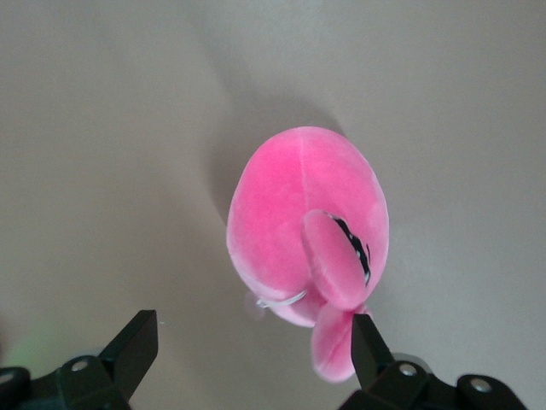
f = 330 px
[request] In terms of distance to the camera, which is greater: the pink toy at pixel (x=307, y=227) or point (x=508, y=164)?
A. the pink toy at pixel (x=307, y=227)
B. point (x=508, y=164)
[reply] B
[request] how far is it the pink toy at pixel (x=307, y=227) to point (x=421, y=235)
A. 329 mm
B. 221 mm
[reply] B
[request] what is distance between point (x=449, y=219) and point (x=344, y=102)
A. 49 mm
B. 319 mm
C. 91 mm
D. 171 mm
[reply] D
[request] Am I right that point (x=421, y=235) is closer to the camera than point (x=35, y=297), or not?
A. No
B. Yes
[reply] B
